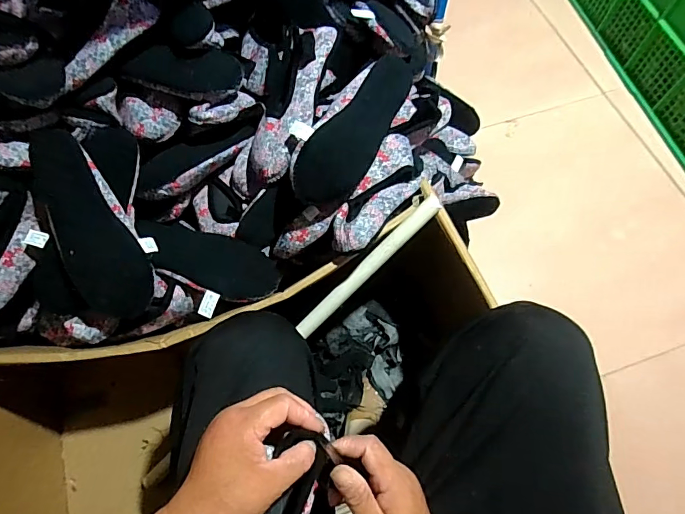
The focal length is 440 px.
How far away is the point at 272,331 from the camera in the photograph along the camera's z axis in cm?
48.5

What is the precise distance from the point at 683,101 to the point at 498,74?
16.95 inches

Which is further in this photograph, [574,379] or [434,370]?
[434,370]

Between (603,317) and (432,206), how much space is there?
0.524 metres

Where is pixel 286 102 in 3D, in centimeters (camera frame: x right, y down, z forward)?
(-8.5, -23.0, 66.0)

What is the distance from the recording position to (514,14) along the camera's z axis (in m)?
1.318

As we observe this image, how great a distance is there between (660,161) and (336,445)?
3.669 ft

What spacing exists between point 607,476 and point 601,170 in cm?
83.1

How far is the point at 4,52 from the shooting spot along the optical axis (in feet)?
1.885

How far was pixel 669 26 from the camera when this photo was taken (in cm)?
109.0

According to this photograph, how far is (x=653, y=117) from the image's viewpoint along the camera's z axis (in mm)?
1169

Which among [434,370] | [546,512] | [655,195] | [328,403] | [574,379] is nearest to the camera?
[546,512]

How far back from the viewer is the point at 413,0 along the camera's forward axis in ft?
2.620

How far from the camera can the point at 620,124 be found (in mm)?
1127

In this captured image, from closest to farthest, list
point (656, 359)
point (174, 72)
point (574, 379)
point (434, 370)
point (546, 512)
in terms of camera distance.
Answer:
point (546, 512), point (574, 379), point (434, 370), point (174, 72), point (656, 359)

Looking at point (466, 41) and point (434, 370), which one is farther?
point (466, 41)

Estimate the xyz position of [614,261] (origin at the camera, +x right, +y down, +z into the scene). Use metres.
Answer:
(0.572, 0.010, 0.963)

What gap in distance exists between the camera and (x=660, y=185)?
105.0cm

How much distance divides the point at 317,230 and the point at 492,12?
1070mm

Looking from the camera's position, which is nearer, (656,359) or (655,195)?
(656,359)

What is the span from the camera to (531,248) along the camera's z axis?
3.118 feet

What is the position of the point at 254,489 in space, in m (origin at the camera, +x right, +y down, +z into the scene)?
(-0.065, 0.170, 0.321)

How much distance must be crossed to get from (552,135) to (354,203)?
694 millimetres
